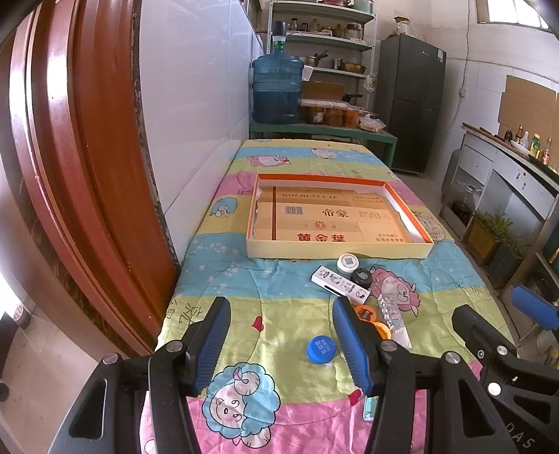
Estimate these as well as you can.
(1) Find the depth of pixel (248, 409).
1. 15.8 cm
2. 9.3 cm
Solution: 1
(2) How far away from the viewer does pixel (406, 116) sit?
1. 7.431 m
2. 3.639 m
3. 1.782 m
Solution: 3
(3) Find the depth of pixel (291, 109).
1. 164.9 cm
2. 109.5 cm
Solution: 2
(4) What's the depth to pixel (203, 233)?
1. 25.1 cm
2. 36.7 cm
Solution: 2
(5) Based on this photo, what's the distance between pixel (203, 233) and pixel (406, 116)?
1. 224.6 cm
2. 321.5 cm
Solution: 1
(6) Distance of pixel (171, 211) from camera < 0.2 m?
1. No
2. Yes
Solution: 1
